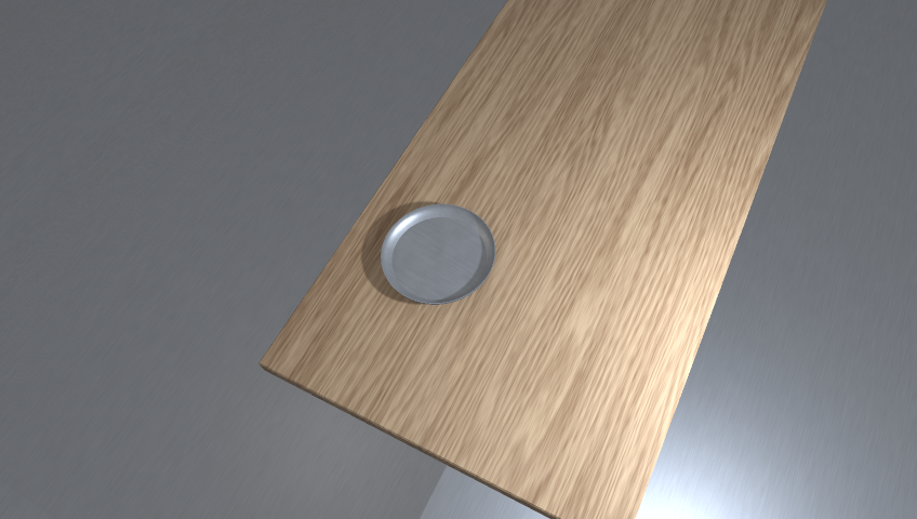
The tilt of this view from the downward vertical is 30°.
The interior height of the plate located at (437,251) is 1.5 cm.
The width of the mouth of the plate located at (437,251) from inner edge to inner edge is 16.5 cm.
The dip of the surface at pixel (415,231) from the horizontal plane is 1°.
